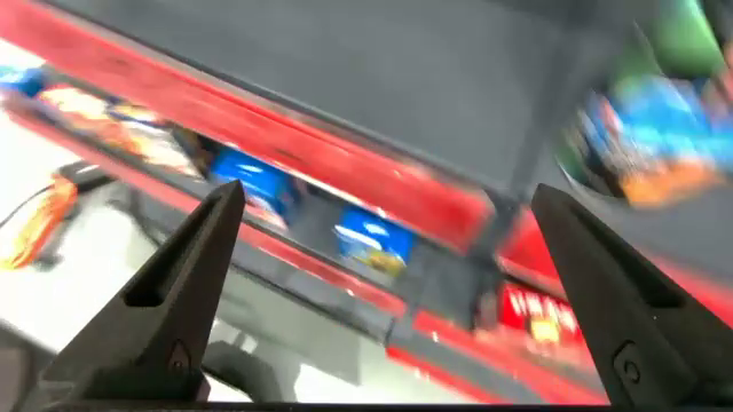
Operator: From the viewpoint of this shot, is pixel (68,304) under 70 cm away?
Robot: Nope
Operator: How far is pixel (582,103) from me, looking through this camera? [centimetres] Digits only.
Robot: 23.3
Operator: What's the depth to pixel (173,173)? [centimetres] Digits only.
Robot: 67.7
Operator: Which of pixel (31,26) or pixel (598,200) is the shorter distance from the camera?
Robot: pixel (598,200)
